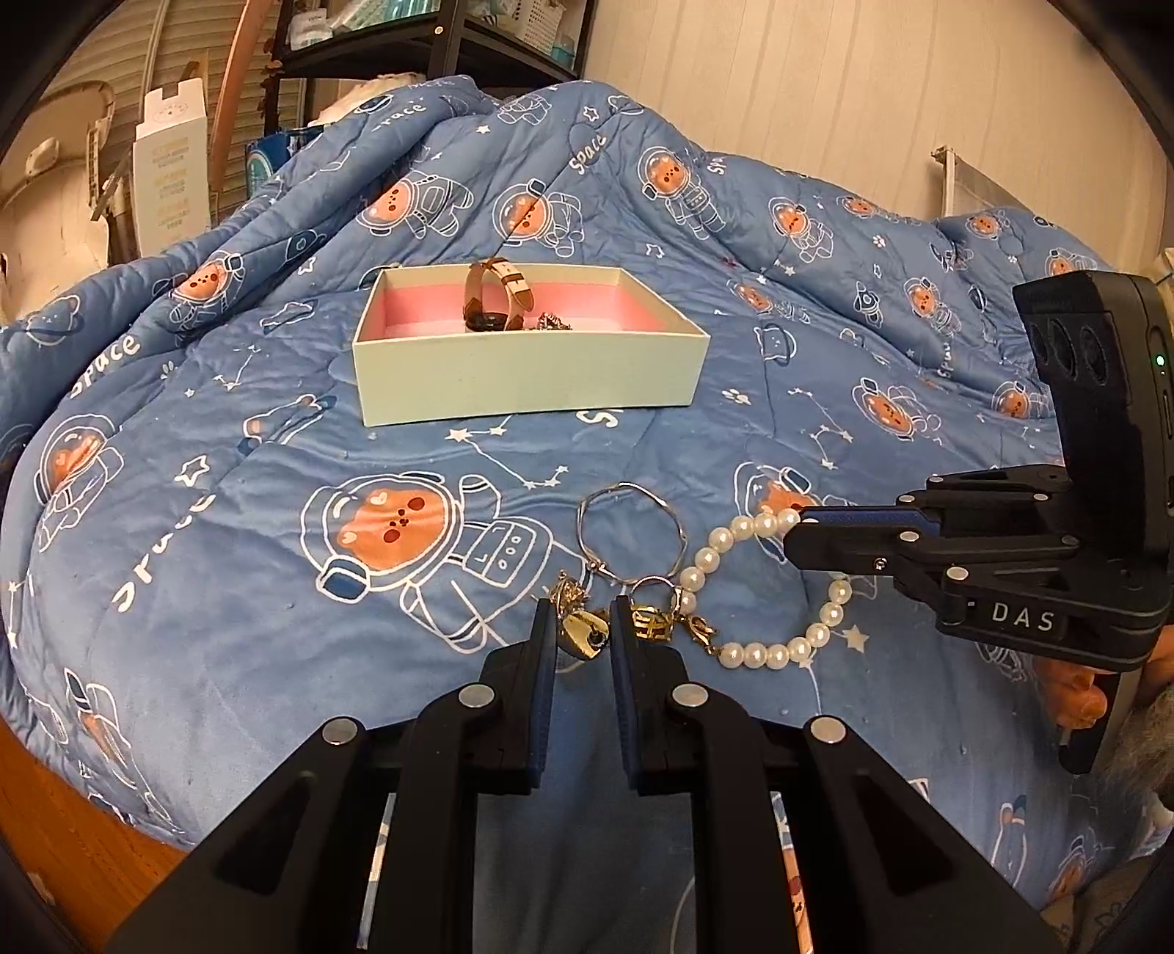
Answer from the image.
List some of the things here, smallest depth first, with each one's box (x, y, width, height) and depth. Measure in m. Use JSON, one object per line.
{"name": "gold jewelry charm", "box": [632, 606, 43, 36], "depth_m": 0.158}
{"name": "white cardboard box", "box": [353, 263, 357, 164], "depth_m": 0.204}
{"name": "brown wristwatch", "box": [463, 257, 71, 75], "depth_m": 0.289}

